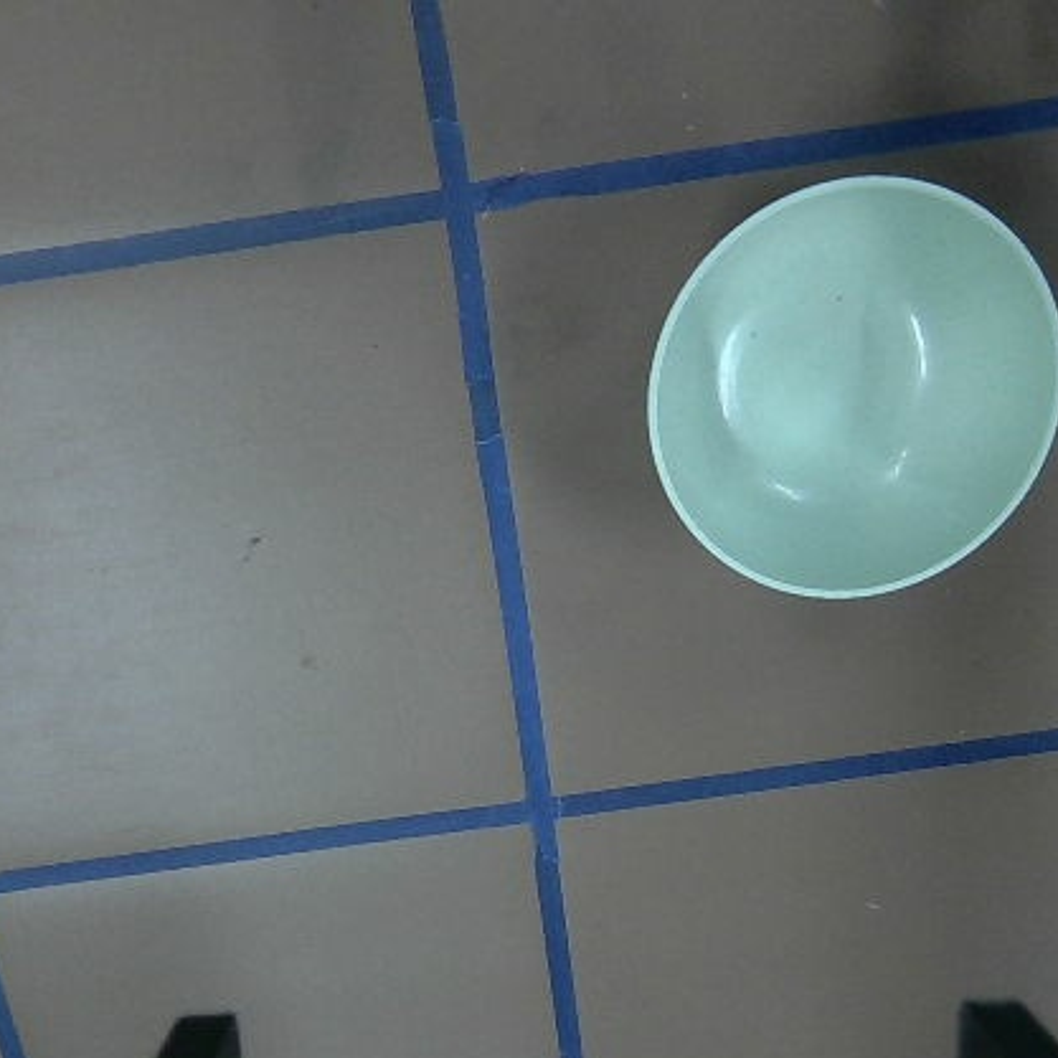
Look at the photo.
What's the actual width across the green bowl seen at column 858, row 386? [cm] 13.5
